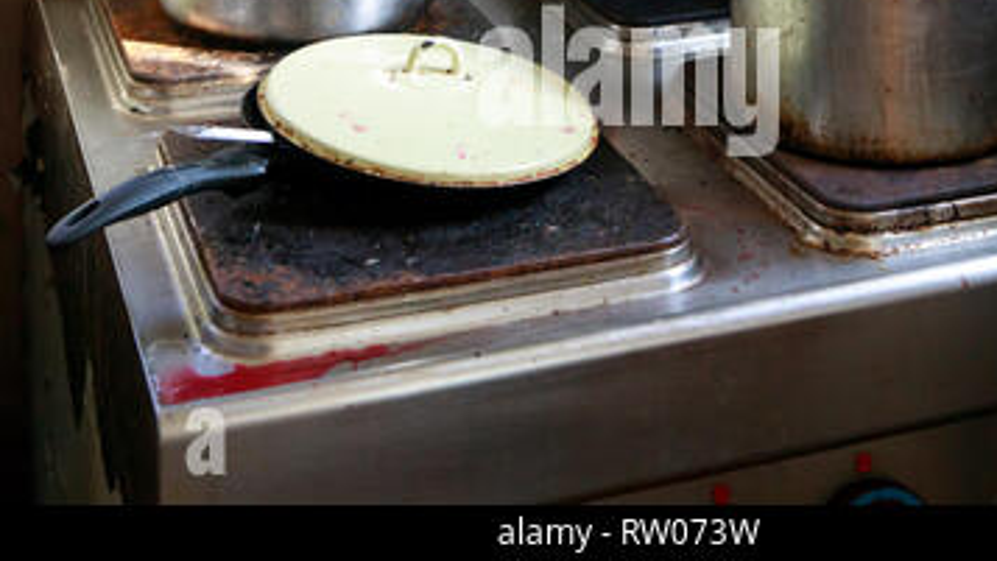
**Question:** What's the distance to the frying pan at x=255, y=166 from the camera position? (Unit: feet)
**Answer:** 5.1

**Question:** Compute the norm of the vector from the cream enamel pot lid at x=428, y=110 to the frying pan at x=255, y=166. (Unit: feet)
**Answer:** 0.4

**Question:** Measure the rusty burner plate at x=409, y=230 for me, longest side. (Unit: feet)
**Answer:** 1.0

